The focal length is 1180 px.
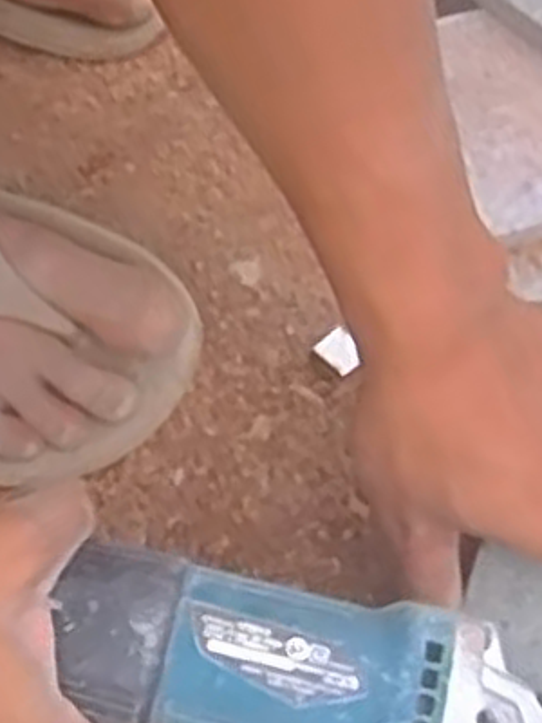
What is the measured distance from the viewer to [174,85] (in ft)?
2.090

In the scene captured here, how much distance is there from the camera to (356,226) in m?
0.366

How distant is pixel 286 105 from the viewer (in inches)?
13.68

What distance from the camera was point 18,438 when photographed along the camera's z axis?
47.2cm

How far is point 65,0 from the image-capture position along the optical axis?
2.036ft

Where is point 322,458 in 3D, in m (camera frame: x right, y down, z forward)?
(0.021, 0.041, 0.506)

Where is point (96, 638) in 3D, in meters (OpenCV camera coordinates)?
(-0.053, 0.084, 0.353)

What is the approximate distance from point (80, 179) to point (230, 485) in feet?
0.550

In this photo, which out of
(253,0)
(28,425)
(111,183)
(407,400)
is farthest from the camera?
(111,183)

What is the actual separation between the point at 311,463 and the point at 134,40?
0.893 feet

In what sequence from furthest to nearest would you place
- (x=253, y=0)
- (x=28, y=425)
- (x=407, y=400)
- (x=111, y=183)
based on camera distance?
(x=111, y=183) > (x=28, y=425) > (x=407, y=400) > (x=253, y=0)

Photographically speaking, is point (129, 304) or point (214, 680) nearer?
point (214, 680)

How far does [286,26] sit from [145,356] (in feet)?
0.602

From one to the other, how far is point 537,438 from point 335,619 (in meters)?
0.097

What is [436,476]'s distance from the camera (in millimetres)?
410

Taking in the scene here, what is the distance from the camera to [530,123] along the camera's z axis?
560 millimetres

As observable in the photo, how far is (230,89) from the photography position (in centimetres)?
35.1

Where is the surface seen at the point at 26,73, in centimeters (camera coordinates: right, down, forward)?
(-12.7, -14.9, 61.3)

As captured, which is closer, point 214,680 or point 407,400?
point 214,680

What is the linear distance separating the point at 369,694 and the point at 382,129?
16.7 cm

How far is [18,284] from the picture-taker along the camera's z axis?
0.459 m

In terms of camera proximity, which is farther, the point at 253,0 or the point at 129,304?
the point at 129,304

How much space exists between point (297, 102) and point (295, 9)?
2.6 centimetres
